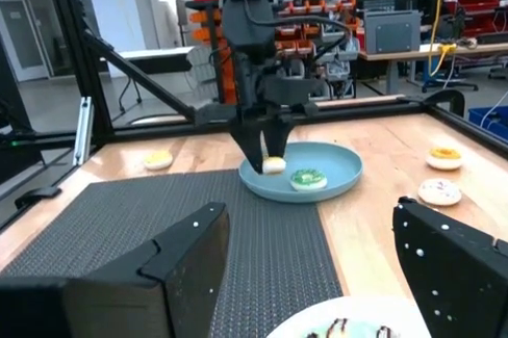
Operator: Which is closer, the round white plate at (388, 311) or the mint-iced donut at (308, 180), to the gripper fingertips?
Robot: The round white plate
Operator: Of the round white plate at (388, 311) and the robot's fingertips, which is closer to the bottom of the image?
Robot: The round white plate at (388, 311)
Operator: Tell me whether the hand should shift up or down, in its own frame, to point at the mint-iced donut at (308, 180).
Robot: Down
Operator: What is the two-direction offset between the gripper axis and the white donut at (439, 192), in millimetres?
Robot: 183mm right; 133mm down
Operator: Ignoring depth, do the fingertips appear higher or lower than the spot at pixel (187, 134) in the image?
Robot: Lower
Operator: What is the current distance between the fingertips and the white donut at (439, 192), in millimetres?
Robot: 354mm
